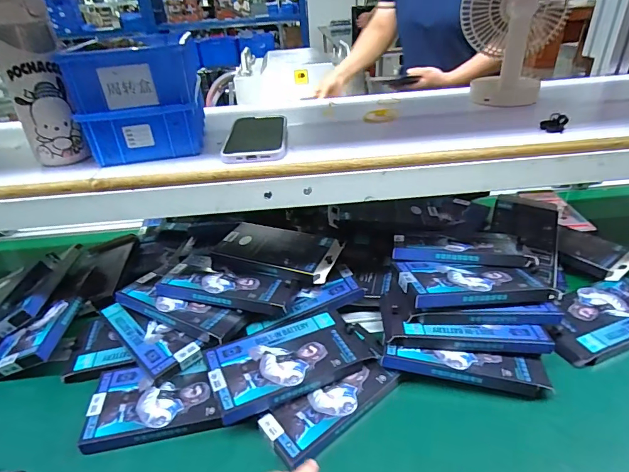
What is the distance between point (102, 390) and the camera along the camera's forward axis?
466 millimetres

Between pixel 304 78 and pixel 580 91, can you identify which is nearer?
pixel 580 91

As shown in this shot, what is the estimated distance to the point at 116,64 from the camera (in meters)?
0.418

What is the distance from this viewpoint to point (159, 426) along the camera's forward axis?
0.424m

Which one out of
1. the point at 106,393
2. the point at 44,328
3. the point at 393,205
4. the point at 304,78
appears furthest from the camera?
the point at 304,78

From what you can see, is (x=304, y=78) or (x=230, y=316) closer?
(x=230, y=316)

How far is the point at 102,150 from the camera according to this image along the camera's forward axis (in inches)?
18.11

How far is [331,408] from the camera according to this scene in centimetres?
42.9

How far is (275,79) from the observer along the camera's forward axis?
4.718ft

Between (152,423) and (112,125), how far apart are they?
328 mm

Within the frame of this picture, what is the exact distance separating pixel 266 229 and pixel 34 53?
35.5 centimetres

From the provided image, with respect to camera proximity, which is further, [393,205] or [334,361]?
[393,205]

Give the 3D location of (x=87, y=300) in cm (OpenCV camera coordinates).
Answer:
(-33.1, 9.5, 58.2)

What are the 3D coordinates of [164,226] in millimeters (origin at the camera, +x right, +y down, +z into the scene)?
(-284, -18, 754)

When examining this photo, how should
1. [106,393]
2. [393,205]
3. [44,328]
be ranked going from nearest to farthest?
1. [106,393]
2. [44,328]
3. [393,205]

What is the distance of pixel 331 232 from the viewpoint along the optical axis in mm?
645

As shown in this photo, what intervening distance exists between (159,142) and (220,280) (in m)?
0.194

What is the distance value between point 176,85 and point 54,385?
0.393 metres

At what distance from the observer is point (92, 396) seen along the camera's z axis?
45.8 cm

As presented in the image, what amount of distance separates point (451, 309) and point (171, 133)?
38.8cm

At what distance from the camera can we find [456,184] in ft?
1.560

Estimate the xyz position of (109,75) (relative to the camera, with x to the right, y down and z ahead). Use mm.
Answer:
(-214, -167, 416)

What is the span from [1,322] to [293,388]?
0.418 meters
